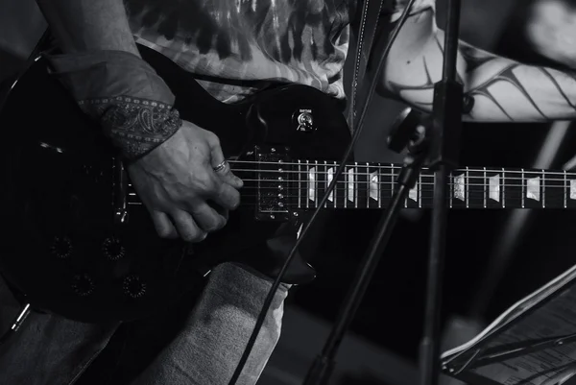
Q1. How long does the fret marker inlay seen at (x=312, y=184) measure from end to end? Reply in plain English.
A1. 0.04 m.

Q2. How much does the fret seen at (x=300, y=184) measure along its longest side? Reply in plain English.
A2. About 0.06 m.

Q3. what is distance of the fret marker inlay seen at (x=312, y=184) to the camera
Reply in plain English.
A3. The fret marker inlay seen at (x=312, y=184) sits about 1.21 m away.

